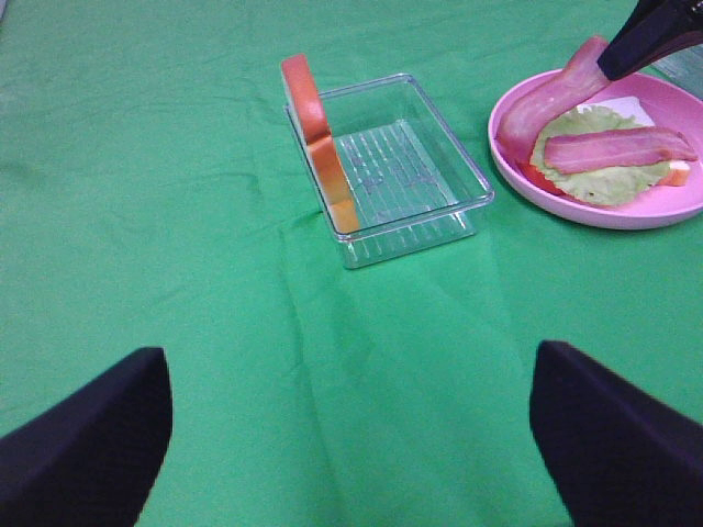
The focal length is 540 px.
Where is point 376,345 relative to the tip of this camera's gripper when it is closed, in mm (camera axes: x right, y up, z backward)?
(20, -47, -282)

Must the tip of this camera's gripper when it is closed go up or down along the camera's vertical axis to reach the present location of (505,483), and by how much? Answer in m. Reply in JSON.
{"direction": "down", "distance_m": 0.118}

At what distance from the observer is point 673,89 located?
53.2 cm

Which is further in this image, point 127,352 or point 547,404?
point 127,352

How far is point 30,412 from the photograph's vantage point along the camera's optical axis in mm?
387

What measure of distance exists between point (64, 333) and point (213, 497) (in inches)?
7.35

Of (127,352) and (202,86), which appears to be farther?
(202,86)

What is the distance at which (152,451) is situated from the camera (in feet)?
0.359

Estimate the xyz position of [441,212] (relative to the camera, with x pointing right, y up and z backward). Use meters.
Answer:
(0.073, 0.022, -0.430)

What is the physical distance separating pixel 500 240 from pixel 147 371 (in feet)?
1.283

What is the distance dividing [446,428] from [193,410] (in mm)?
173

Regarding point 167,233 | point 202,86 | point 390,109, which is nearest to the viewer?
point 167,233

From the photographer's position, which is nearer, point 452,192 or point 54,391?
point 54,391

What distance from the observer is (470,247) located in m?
0.457

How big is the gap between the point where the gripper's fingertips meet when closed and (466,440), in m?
0.263

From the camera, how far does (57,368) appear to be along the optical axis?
40.9 cm

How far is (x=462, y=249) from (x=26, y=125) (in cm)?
50.5

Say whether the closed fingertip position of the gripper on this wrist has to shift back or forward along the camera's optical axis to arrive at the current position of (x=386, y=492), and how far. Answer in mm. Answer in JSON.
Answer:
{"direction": "forward", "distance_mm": 215}

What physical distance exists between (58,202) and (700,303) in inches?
22.12

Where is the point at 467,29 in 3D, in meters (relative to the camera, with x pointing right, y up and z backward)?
(0.149, 0.266, -0.689)

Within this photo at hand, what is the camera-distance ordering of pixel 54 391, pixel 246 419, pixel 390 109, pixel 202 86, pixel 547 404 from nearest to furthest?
pixel 547 404 → pixel 246 419 → pixel 54 391 → pixel 390 109 → pixel 202 86

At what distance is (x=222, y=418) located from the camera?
37.4 cm

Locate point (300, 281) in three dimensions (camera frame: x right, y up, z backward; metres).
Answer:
(-0.040, -0.035, -0.446)

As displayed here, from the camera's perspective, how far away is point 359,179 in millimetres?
520

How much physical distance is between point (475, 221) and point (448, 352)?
0.122 meters

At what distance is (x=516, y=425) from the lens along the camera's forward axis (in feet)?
1.173

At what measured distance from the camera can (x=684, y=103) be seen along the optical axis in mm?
525
